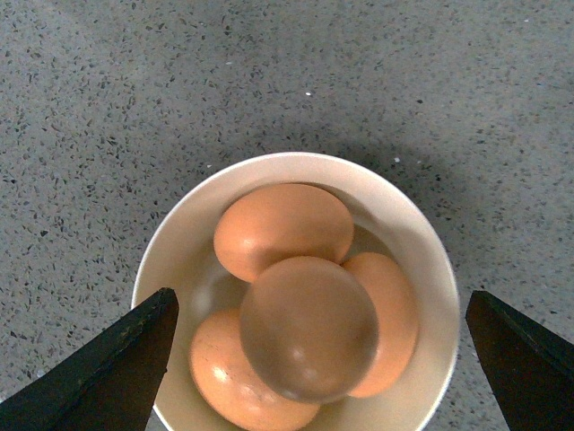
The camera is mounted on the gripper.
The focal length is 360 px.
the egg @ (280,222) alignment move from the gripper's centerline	11mm left, 2mm up
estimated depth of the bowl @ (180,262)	140mm
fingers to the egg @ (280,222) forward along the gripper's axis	39mm
